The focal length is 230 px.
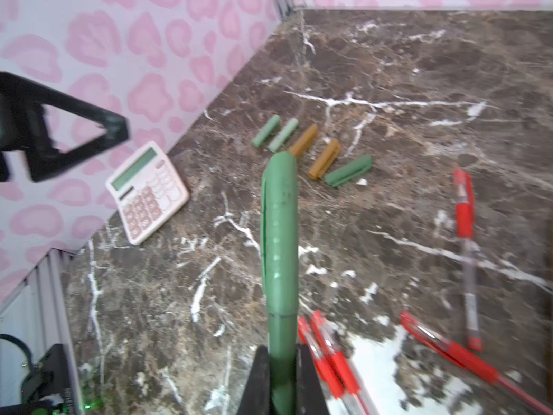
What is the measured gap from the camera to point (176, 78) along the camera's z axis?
0.502 metres

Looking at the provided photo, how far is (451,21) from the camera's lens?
1.072ft

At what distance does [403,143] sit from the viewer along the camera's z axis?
0.275 m

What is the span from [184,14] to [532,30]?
1.792 feet

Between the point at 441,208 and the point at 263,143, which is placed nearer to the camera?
the point at 441,208

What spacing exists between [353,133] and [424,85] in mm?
104

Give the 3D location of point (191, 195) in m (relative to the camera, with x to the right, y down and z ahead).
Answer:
(-0.140, -0.019, 0.385)

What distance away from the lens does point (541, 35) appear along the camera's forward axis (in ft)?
0.869

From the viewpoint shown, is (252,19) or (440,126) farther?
(252,19)

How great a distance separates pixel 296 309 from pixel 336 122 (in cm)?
29.4

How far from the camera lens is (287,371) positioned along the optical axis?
86 millimetres

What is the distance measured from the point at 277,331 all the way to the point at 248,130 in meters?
0.357

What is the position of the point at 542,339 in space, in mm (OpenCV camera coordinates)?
(191, 89, 165)

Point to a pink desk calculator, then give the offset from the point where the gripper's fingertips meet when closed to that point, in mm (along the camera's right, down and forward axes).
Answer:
(149, 190), offset (-224, -78, 307)

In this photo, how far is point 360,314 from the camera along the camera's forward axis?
217 millimetres

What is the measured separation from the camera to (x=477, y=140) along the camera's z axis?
243 mm

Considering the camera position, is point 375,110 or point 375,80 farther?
point 375,80

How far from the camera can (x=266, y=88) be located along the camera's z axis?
433mm
